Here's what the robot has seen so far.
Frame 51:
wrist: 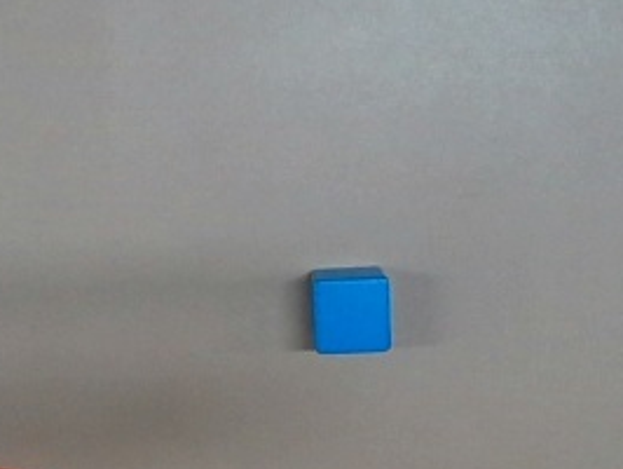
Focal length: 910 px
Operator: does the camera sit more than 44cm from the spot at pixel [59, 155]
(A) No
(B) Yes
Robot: B
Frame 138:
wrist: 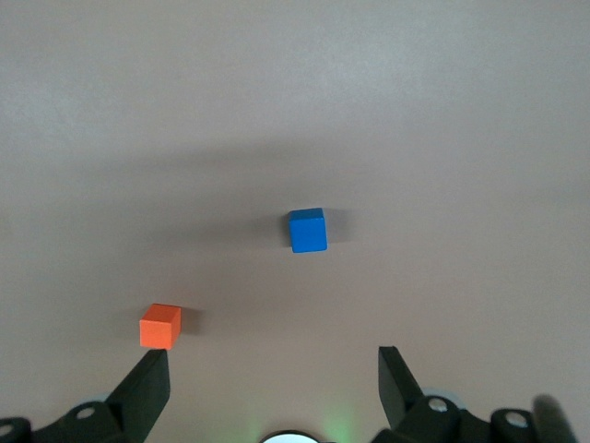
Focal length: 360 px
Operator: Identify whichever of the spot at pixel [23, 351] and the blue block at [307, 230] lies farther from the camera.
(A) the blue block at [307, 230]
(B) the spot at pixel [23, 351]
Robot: B
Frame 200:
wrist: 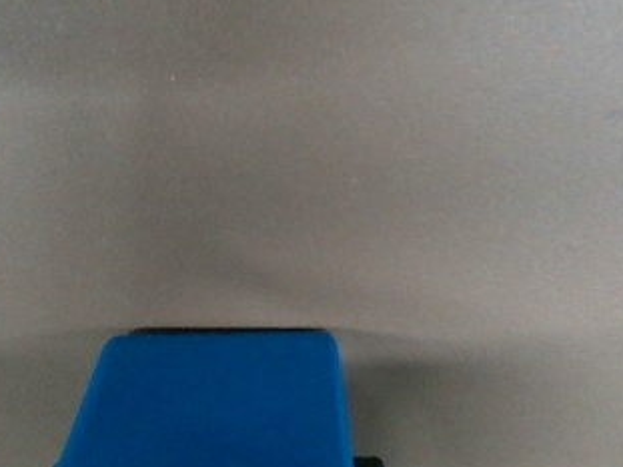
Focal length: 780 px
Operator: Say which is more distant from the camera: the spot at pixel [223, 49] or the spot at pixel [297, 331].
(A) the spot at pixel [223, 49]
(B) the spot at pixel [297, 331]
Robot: B
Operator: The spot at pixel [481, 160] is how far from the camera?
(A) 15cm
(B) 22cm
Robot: A
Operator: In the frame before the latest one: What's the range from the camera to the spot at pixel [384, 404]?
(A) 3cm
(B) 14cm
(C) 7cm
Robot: B
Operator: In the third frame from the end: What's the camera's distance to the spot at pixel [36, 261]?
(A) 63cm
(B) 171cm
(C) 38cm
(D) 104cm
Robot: A
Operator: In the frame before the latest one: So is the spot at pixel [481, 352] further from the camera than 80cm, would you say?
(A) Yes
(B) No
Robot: B
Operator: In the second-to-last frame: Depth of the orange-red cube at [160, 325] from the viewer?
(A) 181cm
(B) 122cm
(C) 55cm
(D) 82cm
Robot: C
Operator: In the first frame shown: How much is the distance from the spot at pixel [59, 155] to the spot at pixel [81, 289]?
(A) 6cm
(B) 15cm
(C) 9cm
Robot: C
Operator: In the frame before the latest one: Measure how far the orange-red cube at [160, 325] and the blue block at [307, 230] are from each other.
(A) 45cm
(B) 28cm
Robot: B
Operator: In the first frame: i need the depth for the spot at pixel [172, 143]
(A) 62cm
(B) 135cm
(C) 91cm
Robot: A
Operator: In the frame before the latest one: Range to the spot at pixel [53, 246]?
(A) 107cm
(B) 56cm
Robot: B
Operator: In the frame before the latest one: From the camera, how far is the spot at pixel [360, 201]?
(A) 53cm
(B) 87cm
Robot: A
